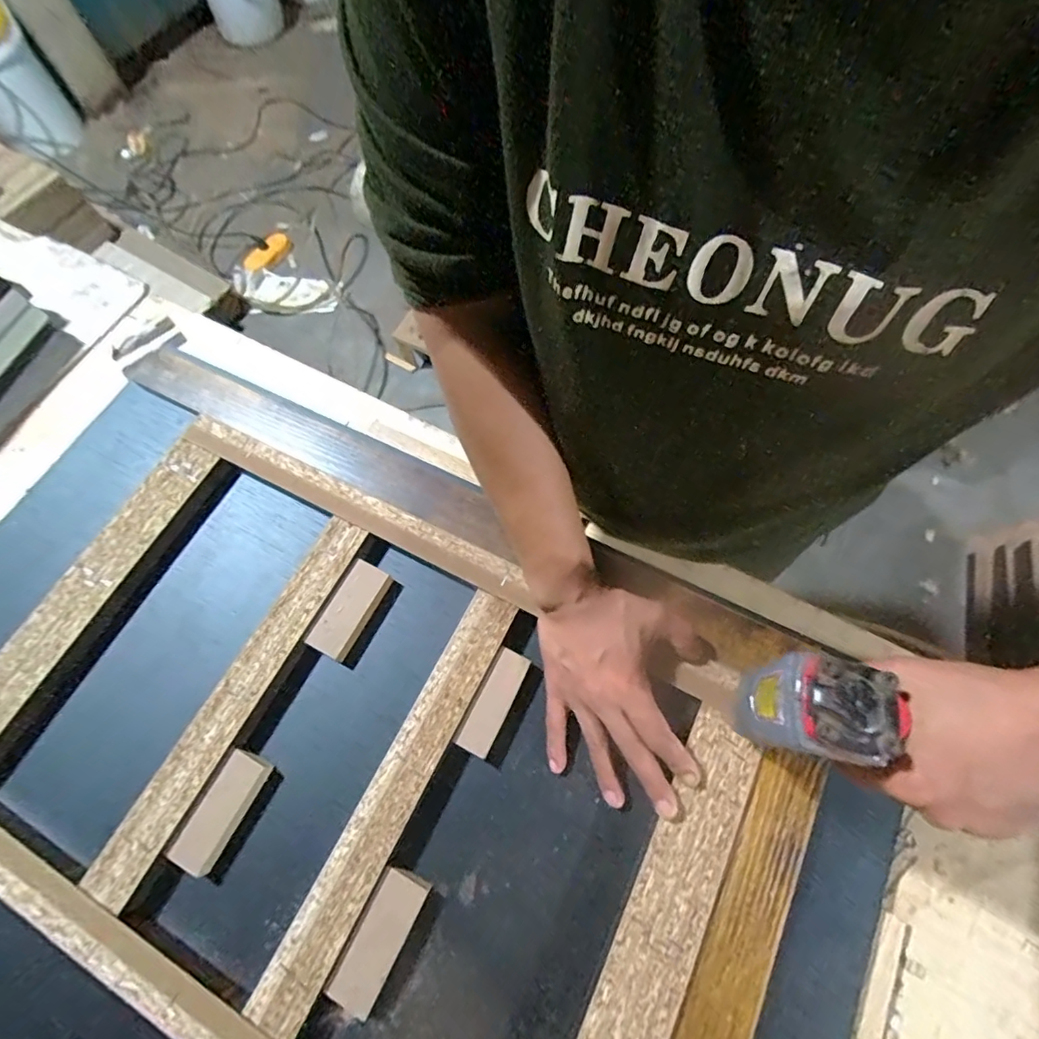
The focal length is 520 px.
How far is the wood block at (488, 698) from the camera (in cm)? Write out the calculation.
Endpoints: (518, 653), (468, 753)
Actual size ≈ 8.6 cm
Size in pixels = √((518 − 468)² + (753 − 653)²) = 112 px
Depth = focal length × actual size ÷ size in pixels = 520 × 8.6 ÷ 112 = 39.9 cm
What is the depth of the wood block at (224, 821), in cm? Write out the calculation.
Endpoints: (258, 756), (182, 870)
Actual size ≈ 10.2 cm
Size in pixels = √((258 − 182)² + (870 − 756)²) = 137 px
Depth = focal length × actual size ÷ size in pixels = 520 × 10.2 ÷ 137 = 38.7 cm
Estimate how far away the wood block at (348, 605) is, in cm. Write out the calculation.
Endpoints: (379, 568), (322, 654)
Actual size ≈ 8.6 cm
Size in pixels = √((379 − 322)² + (654 − 568)²) = 103 px
Depth = focal length × actual size ÷ size in pixels = 520 × 8.6 ÷ 103 = 43.4 cm
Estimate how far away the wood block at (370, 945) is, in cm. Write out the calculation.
Endpoints: (413, 873), (344, 1013)
Actual size ≈ 10.6 cm
Size in pixels = √((413 − 344)² + (1013 − 873)²) = 156 px
Depth = focal length × actual size ÷ size in pixels = 520 × 10.6 ÷ 156 = 35.3 cm
